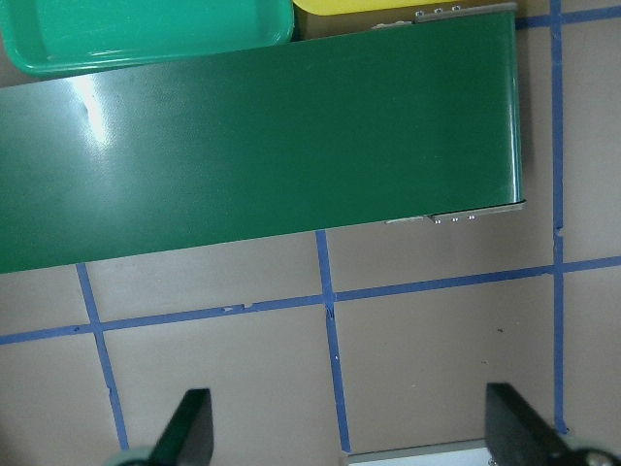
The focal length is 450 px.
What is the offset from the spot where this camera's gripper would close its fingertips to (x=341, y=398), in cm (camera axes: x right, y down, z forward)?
(1.9, 12.3, 33.4)

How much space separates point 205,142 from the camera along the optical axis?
0.36 metres

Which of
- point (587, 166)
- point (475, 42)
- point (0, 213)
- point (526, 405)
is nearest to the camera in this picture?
point (526, 405)

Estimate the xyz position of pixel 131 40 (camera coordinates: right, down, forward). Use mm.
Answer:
(-164, -175, 409)

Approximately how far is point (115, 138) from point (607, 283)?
492 mm

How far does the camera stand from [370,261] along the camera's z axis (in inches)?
18.10

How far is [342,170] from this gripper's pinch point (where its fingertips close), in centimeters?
23.5

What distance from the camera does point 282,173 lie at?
368 millimetres

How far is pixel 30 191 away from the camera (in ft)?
1.22

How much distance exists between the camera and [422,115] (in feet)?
1.18

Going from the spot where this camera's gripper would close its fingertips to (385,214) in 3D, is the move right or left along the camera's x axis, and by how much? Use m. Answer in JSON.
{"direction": "right", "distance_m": 0.049}

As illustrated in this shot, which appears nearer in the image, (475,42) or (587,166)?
(475,42)

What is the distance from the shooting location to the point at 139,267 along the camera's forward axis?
18.12 inches

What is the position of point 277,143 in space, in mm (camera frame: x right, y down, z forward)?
(-29, -72, 364)

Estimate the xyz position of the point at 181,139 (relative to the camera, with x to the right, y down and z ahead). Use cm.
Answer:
(-10.5, -7.5, 36.3)

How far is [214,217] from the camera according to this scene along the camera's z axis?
376 mm

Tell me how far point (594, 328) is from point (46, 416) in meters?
0.60

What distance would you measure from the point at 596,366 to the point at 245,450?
15.64 inches

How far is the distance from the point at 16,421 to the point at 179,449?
515mm

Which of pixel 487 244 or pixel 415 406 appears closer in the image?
pixel 487 244

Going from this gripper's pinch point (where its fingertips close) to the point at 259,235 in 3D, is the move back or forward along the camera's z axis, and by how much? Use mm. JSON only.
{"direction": "forward", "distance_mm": 219}

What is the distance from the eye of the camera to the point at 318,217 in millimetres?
375

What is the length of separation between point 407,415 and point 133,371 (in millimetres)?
302

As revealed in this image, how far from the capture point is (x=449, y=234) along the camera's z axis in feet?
1.49

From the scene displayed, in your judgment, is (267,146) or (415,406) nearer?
(267,146)

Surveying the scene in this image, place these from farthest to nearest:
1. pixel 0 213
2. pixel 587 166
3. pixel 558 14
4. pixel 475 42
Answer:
pixel 587 166 > pixel 558 14 > pixel 0 213 > pixel 475 42

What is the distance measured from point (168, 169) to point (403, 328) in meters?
0.28
